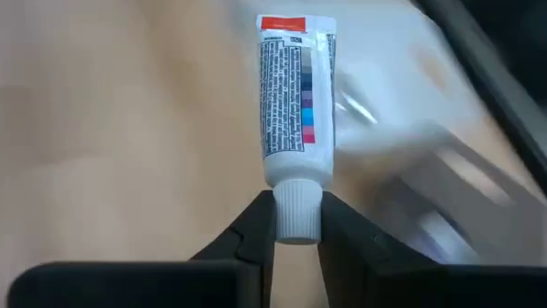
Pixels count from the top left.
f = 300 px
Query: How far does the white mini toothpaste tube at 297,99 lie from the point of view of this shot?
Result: ~10.6 centimetres
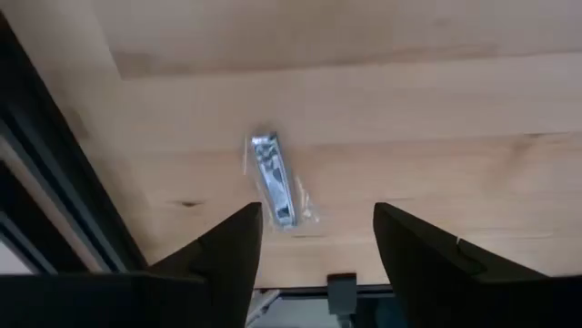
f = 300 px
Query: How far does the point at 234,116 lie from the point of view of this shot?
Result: ~17.4 centimetres
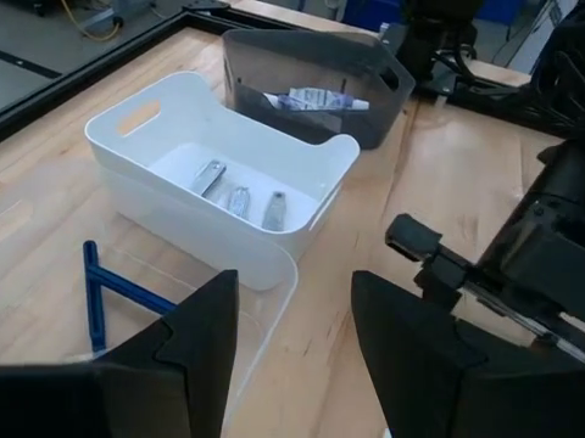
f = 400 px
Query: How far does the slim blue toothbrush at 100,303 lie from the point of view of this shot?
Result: ~27.0 centimetres
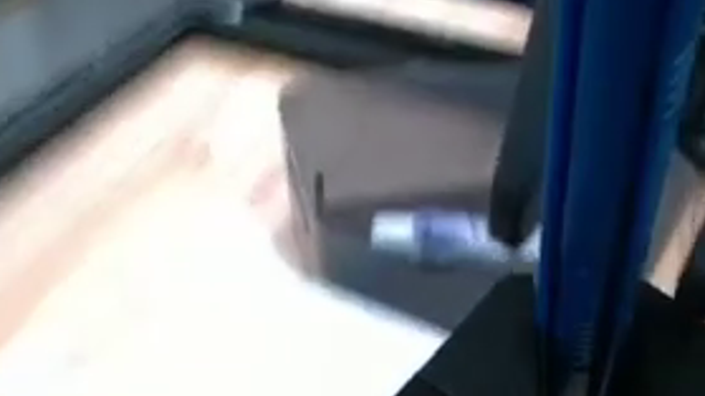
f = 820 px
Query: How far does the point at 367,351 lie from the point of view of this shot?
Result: ~39.4 centimetres
